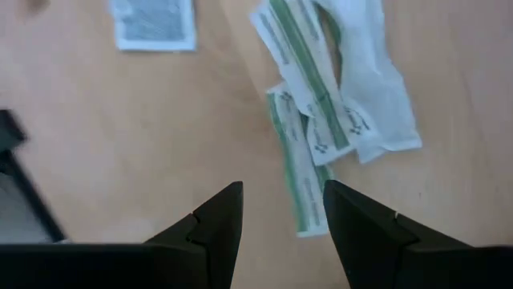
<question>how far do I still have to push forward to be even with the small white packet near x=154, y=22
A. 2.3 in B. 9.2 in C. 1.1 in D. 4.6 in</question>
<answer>A.</answer>
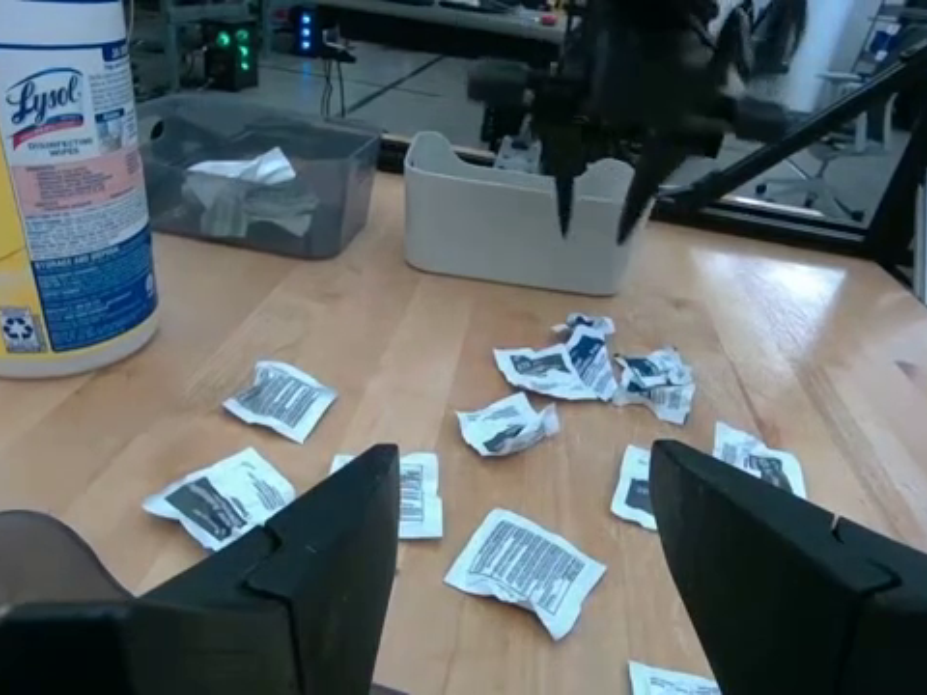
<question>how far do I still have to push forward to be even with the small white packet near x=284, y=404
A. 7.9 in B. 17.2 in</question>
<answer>A.</answer>
